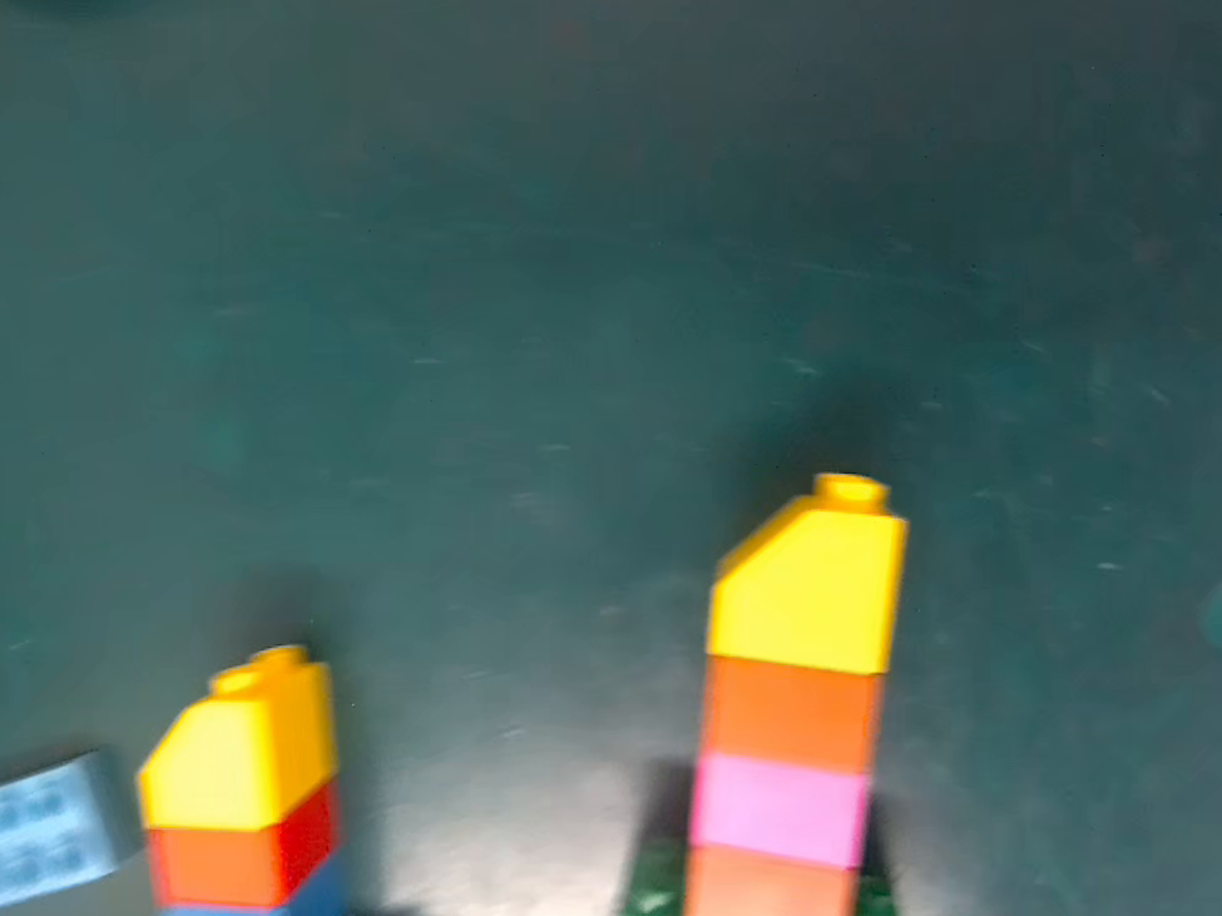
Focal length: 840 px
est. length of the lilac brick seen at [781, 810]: 3.3 cm
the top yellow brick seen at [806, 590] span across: 3.2 cm
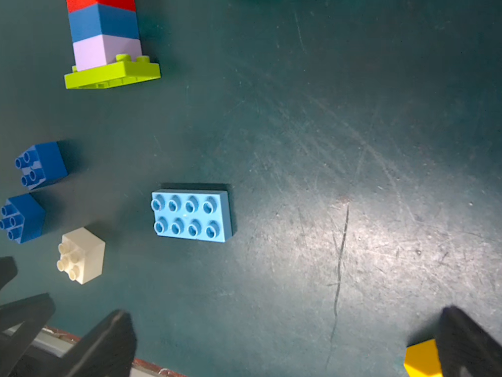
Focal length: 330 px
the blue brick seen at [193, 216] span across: 3.2 cm
